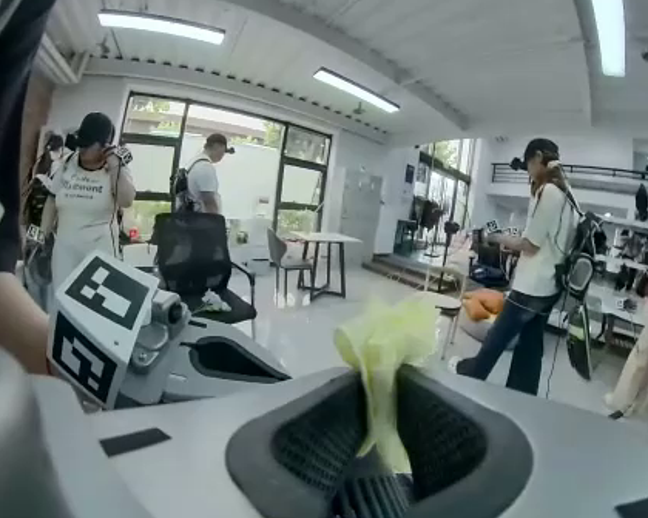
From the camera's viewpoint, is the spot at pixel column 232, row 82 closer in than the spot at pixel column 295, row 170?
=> Yes.
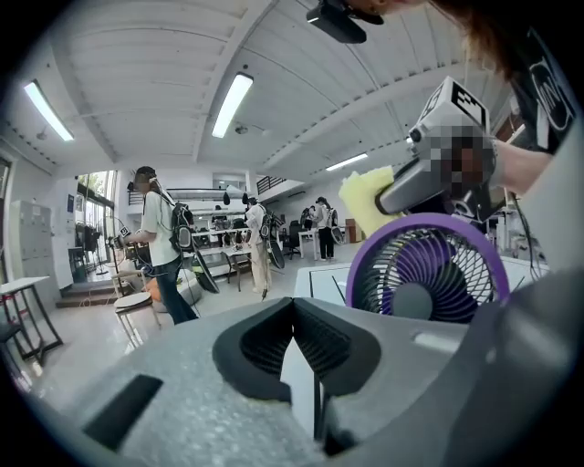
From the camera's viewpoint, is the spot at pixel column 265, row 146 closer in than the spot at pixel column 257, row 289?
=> No.
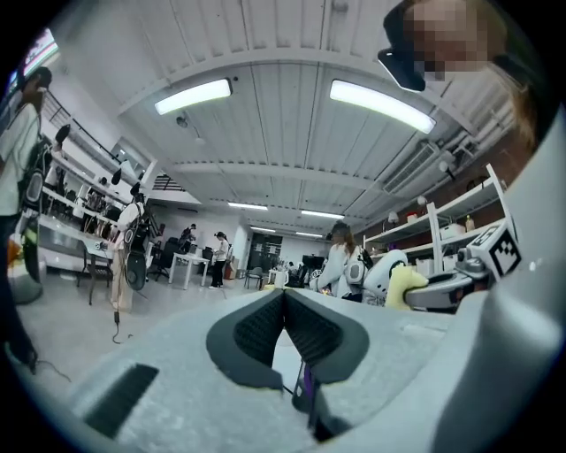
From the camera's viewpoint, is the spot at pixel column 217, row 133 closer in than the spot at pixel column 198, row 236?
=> Yes.
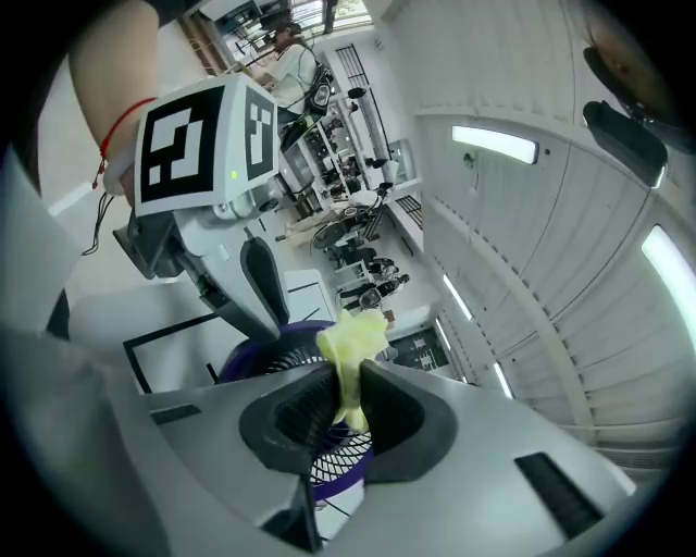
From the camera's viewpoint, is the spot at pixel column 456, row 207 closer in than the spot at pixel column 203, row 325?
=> No.
